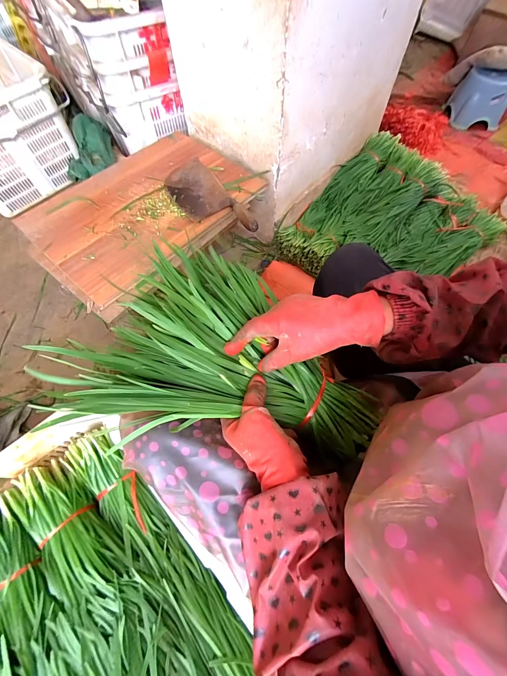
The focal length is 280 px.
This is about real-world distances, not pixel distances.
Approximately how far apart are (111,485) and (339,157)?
1.176 m

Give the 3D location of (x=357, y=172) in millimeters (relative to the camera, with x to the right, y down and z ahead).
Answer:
(383, -607, 1048)

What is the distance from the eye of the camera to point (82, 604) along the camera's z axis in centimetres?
37.9

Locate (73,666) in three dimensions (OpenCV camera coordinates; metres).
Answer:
(-0.228, 0.417, 0.356)

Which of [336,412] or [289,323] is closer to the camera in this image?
[289,323]

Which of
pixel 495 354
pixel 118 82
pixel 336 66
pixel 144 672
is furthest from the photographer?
pixel 118 82

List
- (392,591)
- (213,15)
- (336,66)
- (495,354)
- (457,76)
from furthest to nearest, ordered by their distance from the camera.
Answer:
(457,76) > (336,66) > (213,15) > (495,354) > (392,591)

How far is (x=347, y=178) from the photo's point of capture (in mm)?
1048

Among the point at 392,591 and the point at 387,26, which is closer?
the point at 392,591

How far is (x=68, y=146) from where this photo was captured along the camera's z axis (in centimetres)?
110.0

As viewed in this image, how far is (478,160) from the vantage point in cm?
124.8

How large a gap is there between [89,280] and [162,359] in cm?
41.5

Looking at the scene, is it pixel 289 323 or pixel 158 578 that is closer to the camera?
pixel 289 323

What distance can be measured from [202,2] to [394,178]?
75.2cm

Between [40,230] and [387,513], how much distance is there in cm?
88.8

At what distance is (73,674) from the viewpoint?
14.16 inches

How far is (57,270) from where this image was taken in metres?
0.655

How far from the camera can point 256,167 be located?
83.5 centimetres

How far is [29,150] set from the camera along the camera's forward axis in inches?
40.42

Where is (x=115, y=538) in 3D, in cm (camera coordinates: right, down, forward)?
(-20.9, 30.5, 42.8)

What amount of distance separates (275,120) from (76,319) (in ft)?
2.689

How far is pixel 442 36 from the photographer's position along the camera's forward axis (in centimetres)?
168.6

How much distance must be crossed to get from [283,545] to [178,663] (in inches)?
12.13
